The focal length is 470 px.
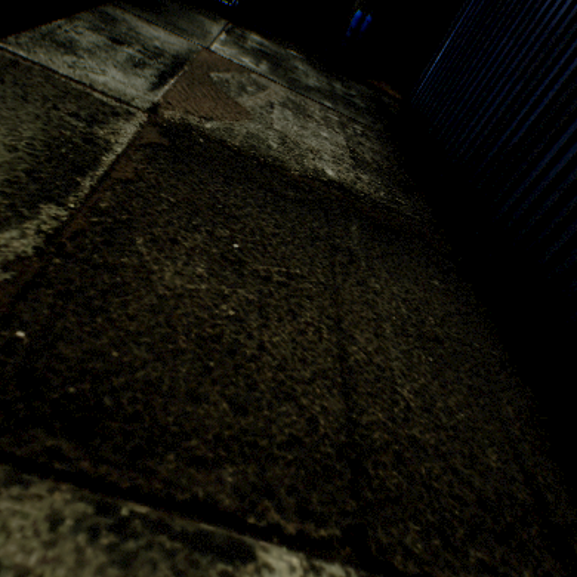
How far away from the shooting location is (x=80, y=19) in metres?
7.15

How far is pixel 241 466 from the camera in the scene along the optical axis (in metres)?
2.35

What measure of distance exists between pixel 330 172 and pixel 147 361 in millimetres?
4728

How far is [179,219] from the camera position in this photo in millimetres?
3977

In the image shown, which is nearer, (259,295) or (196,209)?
(259,295)

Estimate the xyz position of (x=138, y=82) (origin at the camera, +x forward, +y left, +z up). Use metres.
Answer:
(6.15, 1.93, 2.62)

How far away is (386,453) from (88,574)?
1.87 m

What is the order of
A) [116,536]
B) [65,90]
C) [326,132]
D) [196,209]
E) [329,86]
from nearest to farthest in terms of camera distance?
[116,536] → [196,209] → [65,90] → [326,132] → [329,86]

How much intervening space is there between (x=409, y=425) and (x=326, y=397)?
63cm

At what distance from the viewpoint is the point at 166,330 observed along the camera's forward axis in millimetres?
2869

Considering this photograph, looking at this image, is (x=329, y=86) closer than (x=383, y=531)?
No

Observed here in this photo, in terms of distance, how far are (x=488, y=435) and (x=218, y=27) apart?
10.8 meters

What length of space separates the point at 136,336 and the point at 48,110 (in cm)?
298

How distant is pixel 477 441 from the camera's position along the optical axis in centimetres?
344

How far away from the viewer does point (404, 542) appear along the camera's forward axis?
96.8 inches

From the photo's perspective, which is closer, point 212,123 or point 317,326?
point 317,326

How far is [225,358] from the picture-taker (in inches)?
115

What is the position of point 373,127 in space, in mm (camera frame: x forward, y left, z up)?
(10008, -1633, 3128)

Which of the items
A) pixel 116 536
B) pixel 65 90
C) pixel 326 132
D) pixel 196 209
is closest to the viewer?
pixel 116 536

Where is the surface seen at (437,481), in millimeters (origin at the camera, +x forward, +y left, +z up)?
(2934, -907, -1194)

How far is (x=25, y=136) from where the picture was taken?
390 cm

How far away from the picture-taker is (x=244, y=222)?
445 cm

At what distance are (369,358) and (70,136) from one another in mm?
3268
